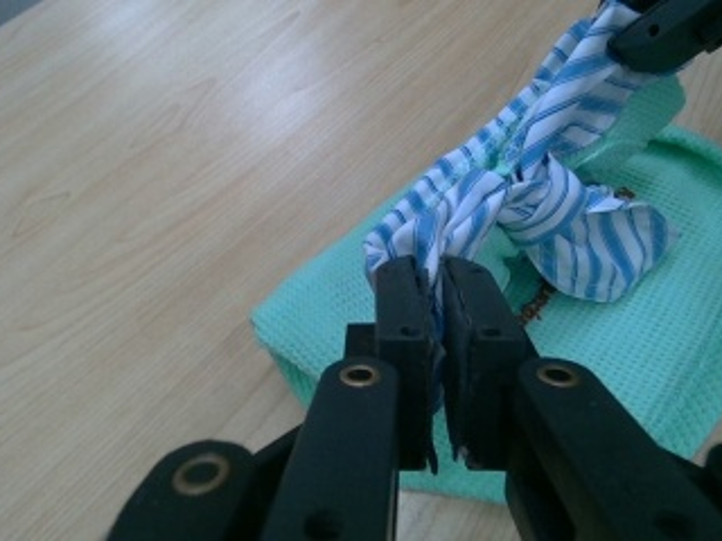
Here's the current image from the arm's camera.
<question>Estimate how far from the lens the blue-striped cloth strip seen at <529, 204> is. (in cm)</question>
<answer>11.8 cm</answer>
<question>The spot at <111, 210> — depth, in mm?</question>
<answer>238 mm</answer>
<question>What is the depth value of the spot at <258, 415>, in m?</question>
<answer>0.174 m</answer>
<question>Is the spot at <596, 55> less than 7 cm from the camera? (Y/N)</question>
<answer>N</answer>
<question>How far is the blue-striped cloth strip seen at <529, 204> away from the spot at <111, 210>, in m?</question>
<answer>0.201 m</answer>
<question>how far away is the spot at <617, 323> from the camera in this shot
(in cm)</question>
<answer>16.8 cm</answer>
